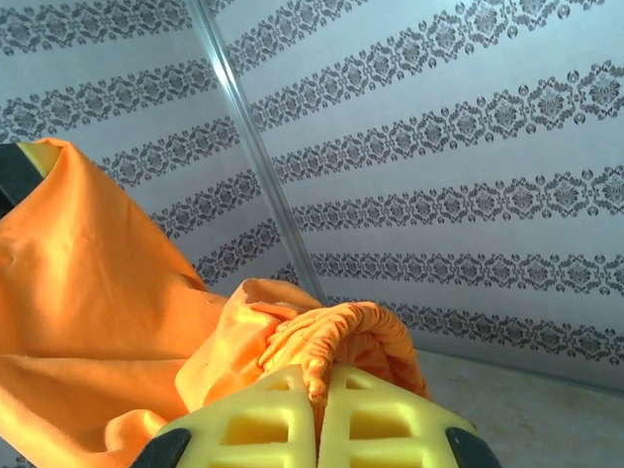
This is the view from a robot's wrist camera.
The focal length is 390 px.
(1) Find how much deeper the surface at (370, 200) is than the surface at (190, 301) in this image. Answer in inches.
Solution: 20.3 inches.
(2) Under 20 inches from the camera, the surface at (171, 234)? True or false?
Solution: False.
(3) For this image, determine the depth of the surface at (504, 307). Answer in inches.
Solution: 28.4 inches.
(4) Camera-to-surface at (39, 225) range? Answer in inches.
Solution: 12.1 inches.
(5) Determine whether the surface at (210, 201) is positioned farther from the camera than the surface at (261, 428). True or false?
Solution: True.
